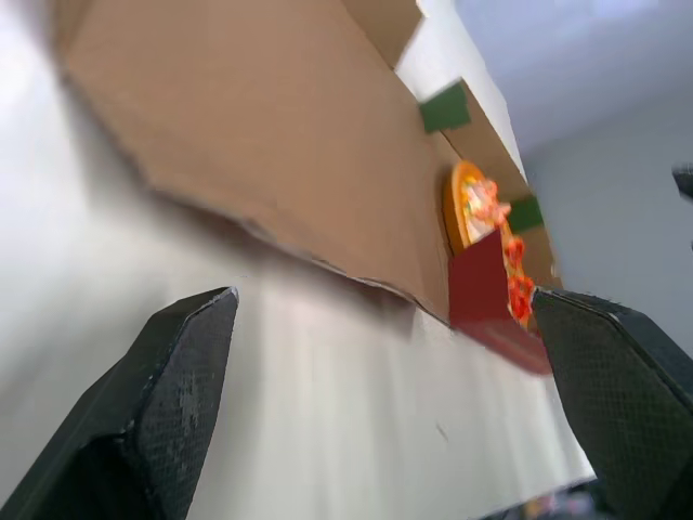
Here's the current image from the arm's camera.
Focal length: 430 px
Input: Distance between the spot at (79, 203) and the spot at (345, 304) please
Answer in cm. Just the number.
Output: 11.1
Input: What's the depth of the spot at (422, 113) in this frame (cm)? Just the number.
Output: 36.8
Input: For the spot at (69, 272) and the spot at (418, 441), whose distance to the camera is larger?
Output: spot at (418, 441)
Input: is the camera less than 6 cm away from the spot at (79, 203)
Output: nope
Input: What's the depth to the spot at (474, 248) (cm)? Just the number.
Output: 29.3
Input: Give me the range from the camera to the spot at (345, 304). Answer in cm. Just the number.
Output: 18.9
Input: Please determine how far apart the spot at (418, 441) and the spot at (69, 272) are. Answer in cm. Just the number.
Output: 17.0
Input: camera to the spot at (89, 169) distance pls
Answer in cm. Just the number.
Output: 11.3
